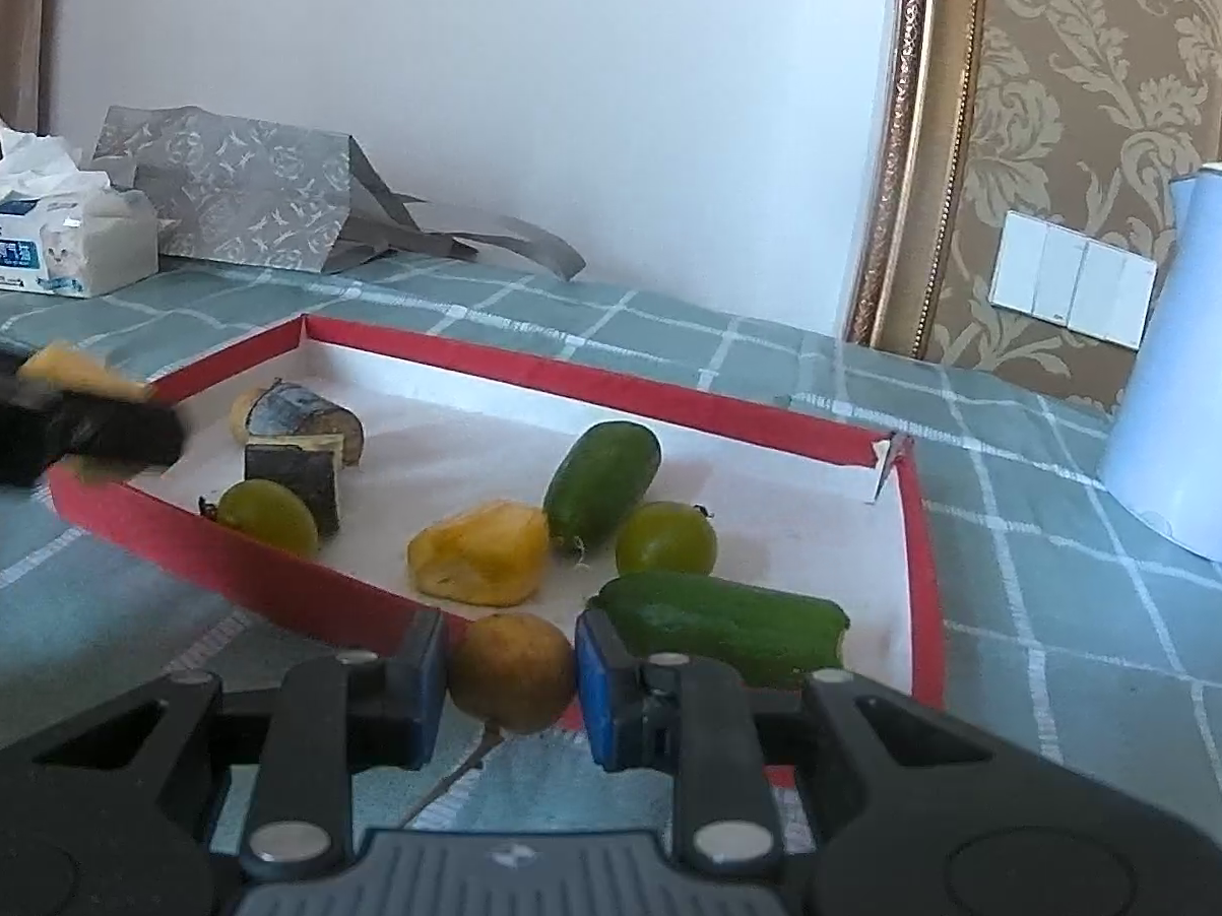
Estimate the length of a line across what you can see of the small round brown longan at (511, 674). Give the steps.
Actual size ≈ 2.2 cm
Edge pixels: (510, 612), (512, 733)
Apparent size = √((512 − 510)² + (733 − 612)²) = 121 px
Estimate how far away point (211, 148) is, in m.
0.585
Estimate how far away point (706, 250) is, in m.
0.765
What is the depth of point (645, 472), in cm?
29.7
